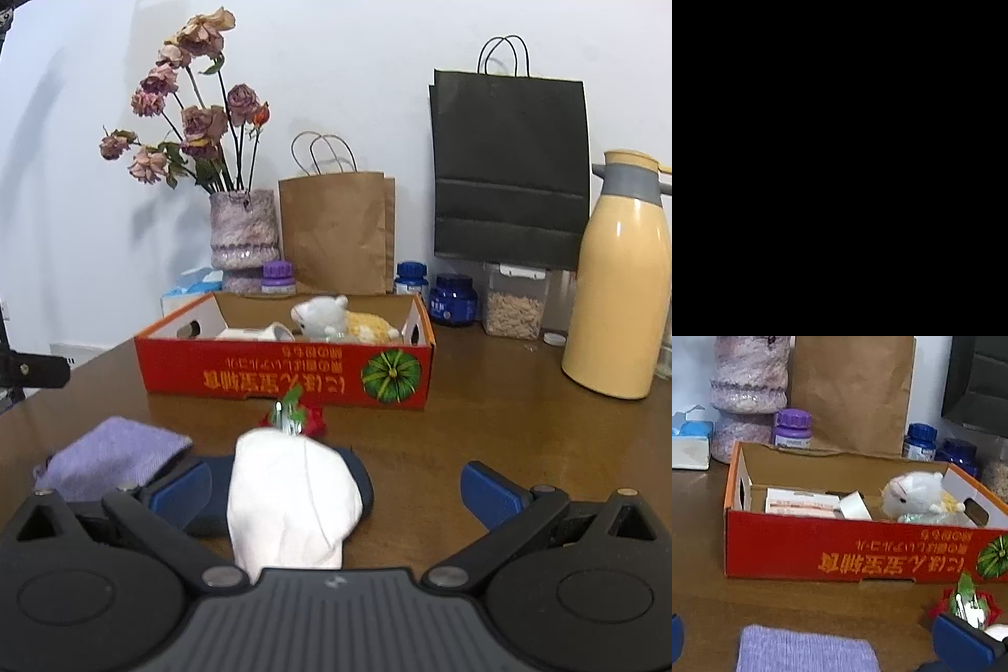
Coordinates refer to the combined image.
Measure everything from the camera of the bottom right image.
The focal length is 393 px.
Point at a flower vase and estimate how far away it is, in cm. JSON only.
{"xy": [748, 395], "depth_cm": 58.6}
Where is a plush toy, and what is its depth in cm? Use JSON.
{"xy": [913, 494], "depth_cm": 41.2}
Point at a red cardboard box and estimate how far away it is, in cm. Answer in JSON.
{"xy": [874, 555], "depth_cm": 36.5}
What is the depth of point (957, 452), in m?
0.678
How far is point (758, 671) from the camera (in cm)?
23.1
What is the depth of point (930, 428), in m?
0.676
